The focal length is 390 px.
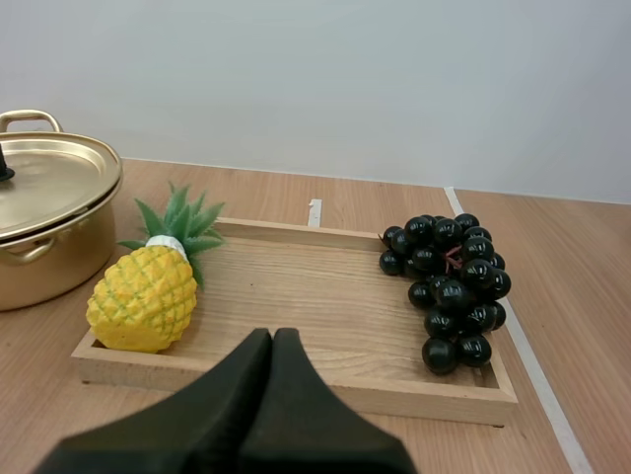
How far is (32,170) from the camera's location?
291 mm

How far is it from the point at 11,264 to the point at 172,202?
0.339 ft

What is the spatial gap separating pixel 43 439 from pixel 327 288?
19.9 cm

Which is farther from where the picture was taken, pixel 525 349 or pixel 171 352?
pixel 525 349

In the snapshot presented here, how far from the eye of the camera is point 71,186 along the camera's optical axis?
285 mm

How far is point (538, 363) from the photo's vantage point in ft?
0.89

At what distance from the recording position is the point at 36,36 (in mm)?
407

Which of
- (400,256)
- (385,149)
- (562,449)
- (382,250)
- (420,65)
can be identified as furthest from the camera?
(385,149)

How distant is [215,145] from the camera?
1.541 feet

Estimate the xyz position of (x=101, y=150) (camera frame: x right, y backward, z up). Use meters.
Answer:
(-0.188, -0.329, 0.077)

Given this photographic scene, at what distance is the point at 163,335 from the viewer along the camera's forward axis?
0.726ft

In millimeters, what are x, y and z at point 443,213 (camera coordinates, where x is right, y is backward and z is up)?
(140, -431, 30)

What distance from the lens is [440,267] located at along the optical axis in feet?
0.94

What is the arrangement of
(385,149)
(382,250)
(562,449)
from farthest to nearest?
(385,149), (382,250), (562,449)

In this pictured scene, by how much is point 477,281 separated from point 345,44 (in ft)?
0.94

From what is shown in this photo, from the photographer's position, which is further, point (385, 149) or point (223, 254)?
point (385, 149)

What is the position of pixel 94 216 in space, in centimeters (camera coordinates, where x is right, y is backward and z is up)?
(-16.2, -27.5, 1.7)

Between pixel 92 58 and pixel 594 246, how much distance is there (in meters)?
0.58

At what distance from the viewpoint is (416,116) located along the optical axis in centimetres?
43.6

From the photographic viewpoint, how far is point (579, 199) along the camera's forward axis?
48.4 cm

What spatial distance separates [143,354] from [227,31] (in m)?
0.33

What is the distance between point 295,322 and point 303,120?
261 mm

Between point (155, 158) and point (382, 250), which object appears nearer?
point (382, 250)
